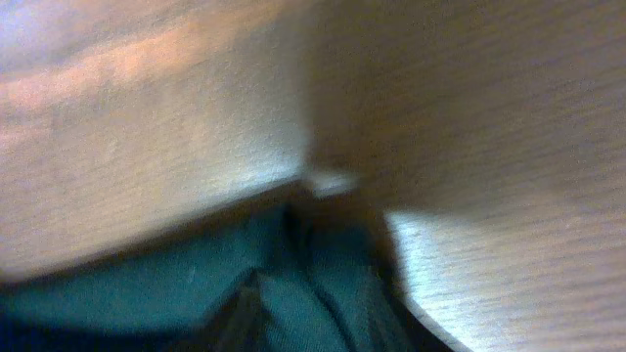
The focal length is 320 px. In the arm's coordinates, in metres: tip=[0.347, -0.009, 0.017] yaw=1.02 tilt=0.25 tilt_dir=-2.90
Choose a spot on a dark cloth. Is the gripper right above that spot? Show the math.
Dark cloth: pixel (268, 286)
Where the gripper would land: (321, 252)
Gap right in the picture ≈ -0.022 m
Gap up in the picture ≈ -0.018 m
Picture right, in the arm's axes = (cos(yaw), sin(yaw)) = (cos(1.02), sin(1.02)) = (0.523, 0.852)
Picture up, in the arm's axes = (-sin(yaw), cos(yaw)) = (-0.852, 0.523)
Move = gap right × picture right + gap up × picture up = -0.022 × (0.523, 0.852) + (-0.018) × (-0.852, 0.523) = (0.004, -0.028) m
Goal = tip + move = (0.347, -0.009) + (0.004, -0.028) = (0.351, -0.037) m
Distance to move = √(0.004² + (-0.028)²) = 0.028 m
Lined up (within 0.02 m)? 0.028 ≥ 0.02, so no
